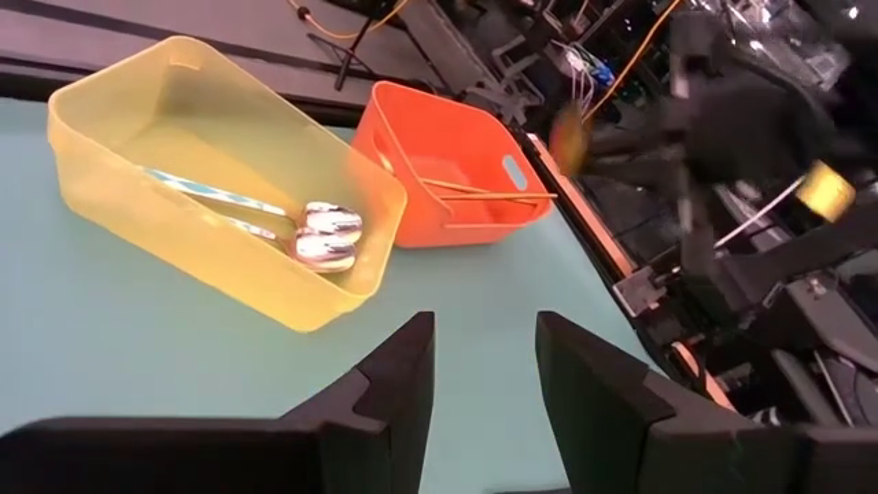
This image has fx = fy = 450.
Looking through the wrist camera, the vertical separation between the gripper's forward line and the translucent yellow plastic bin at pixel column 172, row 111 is 42 mm up.
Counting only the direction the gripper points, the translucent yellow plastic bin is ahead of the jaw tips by 231 mm.
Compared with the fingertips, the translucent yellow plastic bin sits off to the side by 204 mm to the left.
